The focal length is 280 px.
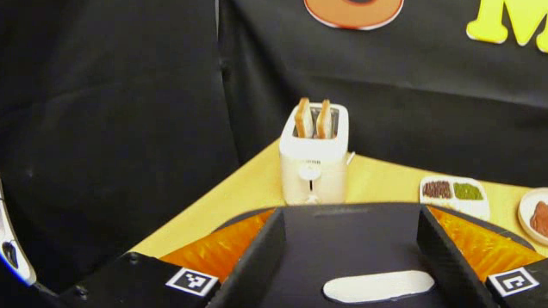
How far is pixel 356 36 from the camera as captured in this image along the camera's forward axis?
58.4 cm

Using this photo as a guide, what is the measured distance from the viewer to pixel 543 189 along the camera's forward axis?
1.288ft

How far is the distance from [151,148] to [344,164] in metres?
0.627

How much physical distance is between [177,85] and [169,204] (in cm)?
47.3

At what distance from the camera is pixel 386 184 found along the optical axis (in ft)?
1.892

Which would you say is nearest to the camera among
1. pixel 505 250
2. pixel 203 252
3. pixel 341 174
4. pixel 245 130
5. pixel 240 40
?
pixel 505 250

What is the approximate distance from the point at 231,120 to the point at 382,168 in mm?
553

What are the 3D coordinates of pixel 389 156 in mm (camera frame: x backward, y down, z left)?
(-719, 13, -316)

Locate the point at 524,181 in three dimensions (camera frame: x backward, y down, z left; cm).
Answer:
(-56.4, 14.4, -71.1)

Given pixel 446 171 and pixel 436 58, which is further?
pixel 446 171

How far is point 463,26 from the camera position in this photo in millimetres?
448

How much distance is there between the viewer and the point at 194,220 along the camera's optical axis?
20.34 inches

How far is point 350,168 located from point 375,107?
0.627 ft

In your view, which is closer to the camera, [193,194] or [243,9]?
[243,9]

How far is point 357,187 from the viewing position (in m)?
0.582

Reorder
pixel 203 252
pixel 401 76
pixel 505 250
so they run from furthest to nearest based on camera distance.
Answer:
pixel 401 76 > pixel 203 252 > pixel 505 250

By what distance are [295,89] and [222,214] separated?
426mm

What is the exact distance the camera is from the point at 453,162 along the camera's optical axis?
0.643 meters

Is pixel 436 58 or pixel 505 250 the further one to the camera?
pixel 436 58

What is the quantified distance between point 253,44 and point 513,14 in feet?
2.336

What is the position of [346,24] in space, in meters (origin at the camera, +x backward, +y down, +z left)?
(-0.580, -0.355, -0.163)

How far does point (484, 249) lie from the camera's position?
0.084 m

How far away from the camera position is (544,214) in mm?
348
